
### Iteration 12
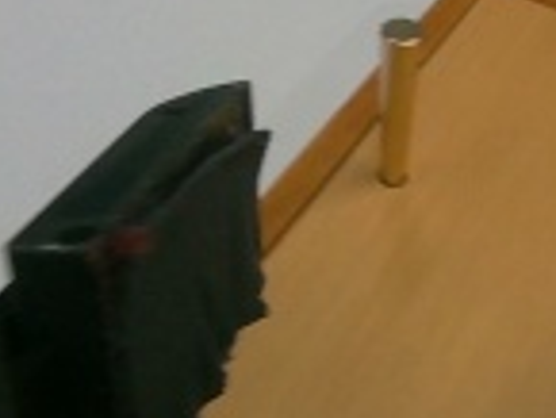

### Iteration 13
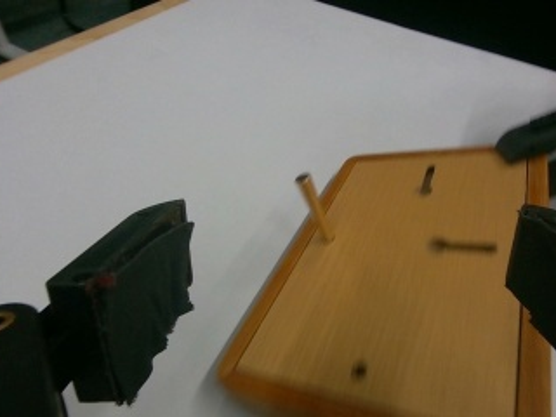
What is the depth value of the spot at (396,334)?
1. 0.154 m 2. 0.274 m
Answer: 1
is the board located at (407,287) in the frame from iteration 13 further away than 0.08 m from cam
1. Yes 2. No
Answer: 1
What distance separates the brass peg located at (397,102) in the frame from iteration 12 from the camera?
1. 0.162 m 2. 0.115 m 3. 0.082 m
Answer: 1
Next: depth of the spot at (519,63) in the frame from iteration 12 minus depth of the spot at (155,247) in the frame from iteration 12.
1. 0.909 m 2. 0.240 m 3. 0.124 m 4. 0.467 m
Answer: 3
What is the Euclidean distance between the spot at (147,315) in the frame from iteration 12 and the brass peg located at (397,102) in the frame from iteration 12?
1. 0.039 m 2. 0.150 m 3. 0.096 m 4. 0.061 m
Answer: 3
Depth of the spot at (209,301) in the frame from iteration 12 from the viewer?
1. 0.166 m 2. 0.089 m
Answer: 2
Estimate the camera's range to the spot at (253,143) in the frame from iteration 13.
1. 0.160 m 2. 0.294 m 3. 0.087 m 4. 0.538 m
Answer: 2
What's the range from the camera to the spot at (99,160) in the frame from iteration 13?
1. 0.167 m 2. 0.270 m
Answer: 2
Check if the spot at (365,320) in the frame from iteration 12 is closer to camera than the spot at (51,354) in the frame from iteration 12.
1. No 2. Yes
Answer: 1
